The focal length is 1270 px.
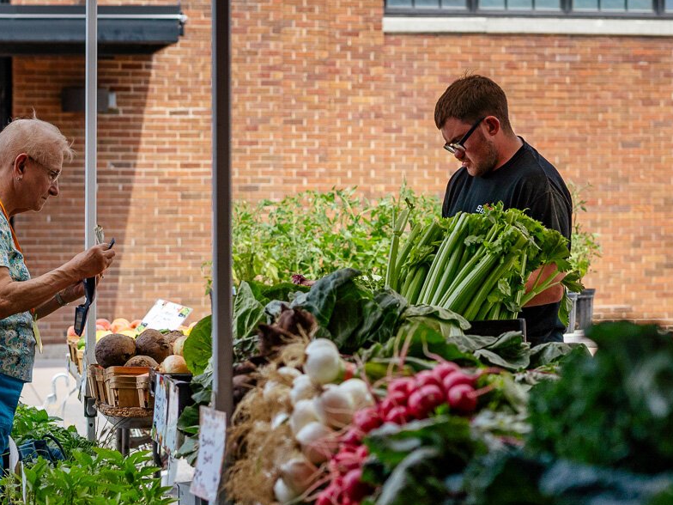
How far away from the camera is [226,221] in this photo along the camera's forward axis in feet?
9.65

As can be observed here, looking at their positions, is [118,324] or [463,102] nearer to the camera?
[463,102]

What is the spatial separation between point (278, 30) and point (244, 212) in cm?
653

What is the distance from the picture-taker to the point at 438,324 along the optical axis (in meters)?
3.21

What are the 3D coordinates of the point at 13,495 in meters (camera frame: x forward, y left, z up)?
(4.29, 1.10, -0.82)

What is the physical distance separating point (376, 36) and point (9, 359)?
10002 millimetres

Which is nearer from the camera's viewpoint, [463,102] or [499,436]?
[499,436]

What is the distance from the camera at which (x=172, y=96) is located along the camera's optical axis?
44.2 ft

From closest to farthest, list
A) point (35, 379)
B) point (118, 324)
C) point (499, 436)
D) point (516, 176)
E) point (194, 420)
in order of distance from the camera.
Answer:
point (499, 436) < point (194, 420) < point (516, 176) < point (118, 324) < point (35, 379)

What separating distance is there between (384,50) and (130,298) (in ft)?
12.6

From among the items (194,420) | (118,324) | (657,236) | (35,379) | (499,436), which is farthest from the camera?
(657,236)

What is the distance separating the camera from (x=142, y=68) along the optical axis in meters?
13.4

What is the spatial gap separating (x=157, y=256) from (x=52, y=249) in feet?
3.56

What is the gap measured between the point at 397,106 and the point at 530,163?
366 inches

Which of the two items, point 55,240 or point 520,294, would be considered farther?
point 55,240

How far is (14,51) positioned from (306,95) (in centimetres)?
308

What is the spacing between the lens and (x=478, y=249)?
11.9 ft

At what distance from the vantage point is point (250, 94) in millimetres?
13548

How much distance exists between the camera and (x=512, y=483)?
1.53 m

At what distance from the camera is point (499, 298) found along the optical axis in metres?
3.61

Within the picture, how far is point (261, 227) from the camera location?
6.27 meters

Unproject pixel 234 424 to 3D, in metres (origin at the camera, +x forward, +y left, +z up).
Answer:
(2.91, 0.23, -0.40)

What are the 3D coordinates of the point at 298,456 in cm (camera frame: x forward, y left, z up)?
(251, 8, -41)
